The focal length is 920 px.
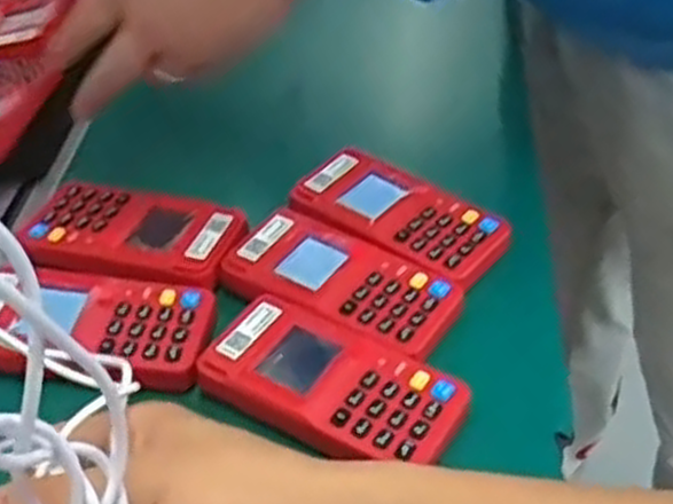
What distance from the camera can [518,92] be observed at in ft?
2.173

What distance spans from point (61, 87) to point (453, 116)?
0.862ft

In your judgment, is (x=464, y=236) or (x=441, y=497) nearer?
(x=441, y=497)

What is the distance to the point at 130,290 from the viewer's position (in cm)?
47.2

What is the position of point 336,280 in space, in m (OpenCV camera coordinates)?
(0.000, 0.015, 0.478)

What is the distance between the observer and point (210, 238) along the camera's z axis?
1.632 ft

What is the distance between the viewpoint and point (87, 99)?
0.534 m

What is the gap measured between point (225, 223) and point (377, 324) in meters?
0.111

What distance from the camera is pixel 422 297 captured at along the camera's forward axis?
0.469 metres

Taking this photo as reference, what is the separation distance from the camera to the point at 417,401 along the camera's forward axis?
16.45 inches

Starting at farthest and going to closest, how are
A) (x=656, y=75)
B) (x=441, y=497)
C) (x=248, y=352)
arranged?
(x=656, y=75)
(x=248, y=352)
(x=441, y=497)

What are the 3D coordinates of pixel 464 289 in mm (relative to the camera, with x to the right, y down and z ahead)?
(67, 19, 477)

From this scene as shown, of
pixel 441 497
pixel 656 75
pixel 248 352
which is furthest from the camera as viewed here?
pixel 656 75

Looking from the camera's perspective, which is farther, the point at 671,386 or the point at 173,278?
the point at 671,386

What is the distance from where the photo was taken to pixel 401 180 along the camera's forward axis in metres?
0.541

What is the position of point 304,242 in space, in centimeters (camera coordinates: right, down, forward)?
(-1.7, -0.5, 49.8)

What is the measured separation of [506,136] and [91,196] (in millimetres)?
272

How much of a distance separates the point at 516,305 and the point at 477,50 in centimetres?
24.2

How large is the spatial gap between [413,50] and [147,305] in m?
0.295

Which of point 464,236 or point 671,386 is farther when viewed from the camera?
point 671,386

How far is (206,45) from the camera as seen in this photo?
50.5 cm

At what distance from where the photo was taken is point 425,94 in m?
0.658

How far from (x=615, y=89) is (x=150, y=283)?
1.156 feet
